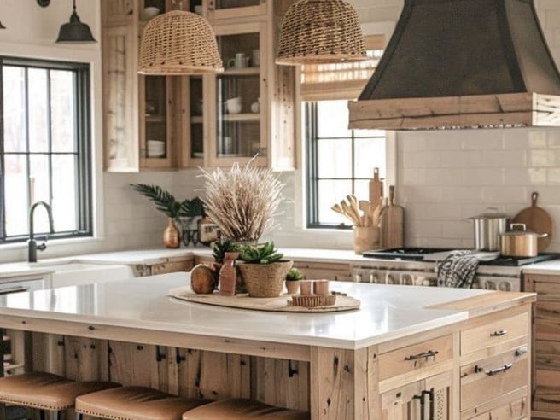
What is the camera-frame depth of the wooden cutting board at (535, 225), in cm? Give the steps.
Edge pixels: (517, 212), (550, 243)
True size parallel to the image plane: about 26.6 cm
Size in the image = sqrt((550 - 517)^2 + (243 - 212)^2) = 45 px
Focal length: about 1170 px
Depth = focal length * true size / size in the image = 1170 * 26.6 / 45 = 691.6 cm
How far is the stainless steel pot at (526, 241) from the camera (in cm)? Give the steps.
Edge pixels: (500, 239), (545, 239)
True size parallel to the image plane: about 25.1 cm
Size in the image = 545 - 500 = 45 px
Depth = focal length * true size / size in the image = 1170 * 25.1 / 45 = 652.6 cm
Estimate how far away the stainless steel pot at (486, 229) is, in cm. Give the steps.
Edge pixels: (489, 210), (489, 252)
True size parallel to the image plane: about 24.6 cm
Size in the image = 252 - 210 = 42 px
Depth = focal length * true size / size in the image = 1170 * 24.6 / 42 = 685.3 cm
